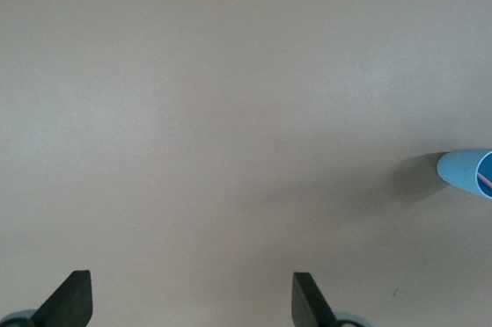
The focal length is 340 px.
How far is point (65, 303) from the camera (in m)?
0.13
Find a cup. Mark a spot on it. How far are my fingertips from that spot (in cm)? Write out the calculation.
Where the fingertips would meet: at (191, 292), depth ≈ 16.4 cm
Cup: at (467, 173), depth ≈ 52.3 cm
Ahead = object depth − fingertip depth = 52.3 − 16.4 = 35.9 cm
Right of the fingertips ≈ 40.4 cm
Down from the fingertips ≈ -4.7 cm
Total distance = √(ahead² + right² + down²) = √(35.9² + 40.4² + (-4.7)²) = 54.2 cm
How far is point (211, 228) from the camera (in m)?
0.61
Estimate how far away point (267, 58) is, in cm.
58.2
